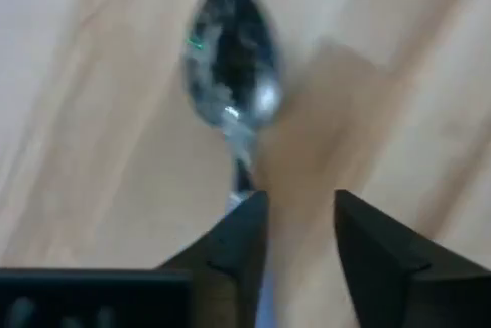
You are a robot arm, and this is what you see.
[request] distance from fingertips to the shiny bowl at [231, 56], in inches?
[reply] about 2.2 inches
[request] whats the distance to the handle at [243, 179] from the gripper fingers
Give it in inches.
[reply] about 1.1 inches
